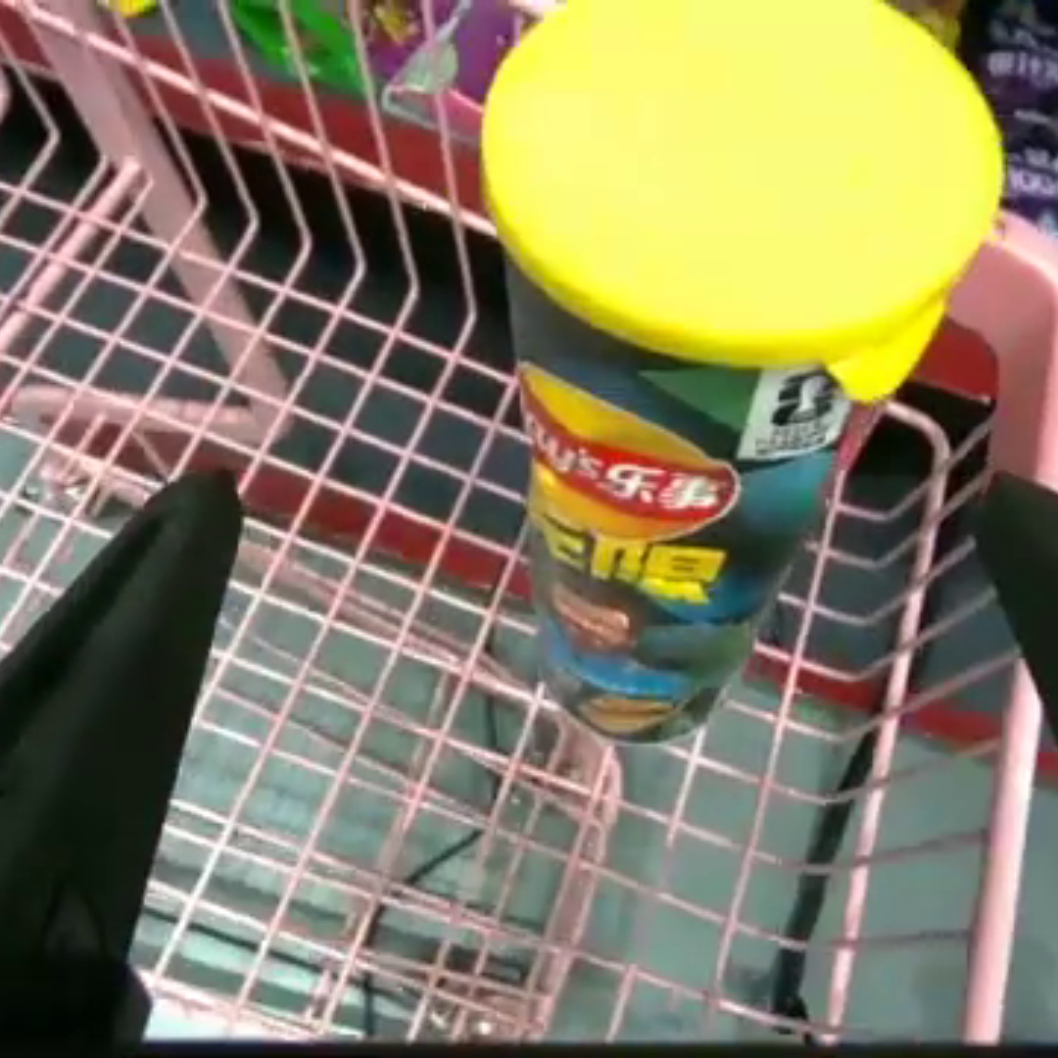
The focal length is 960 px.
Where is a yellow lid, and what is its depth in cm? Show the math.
Position in the image: (742, 148)
Edges: (487, 112), (988, 226)
Apparent size = √((988 − 487)² + (226 − 112)²) = 514 px
Physical size ≈ 7.1 cm
Distance from the camera = focal length × physical size ÷ apparent size = 960 × 7.1 ÷ 514 = 13.3 cm
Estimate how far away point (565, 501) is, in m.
0.182
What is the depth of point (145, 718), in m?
0.099
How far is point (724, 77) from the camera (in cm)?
13.9
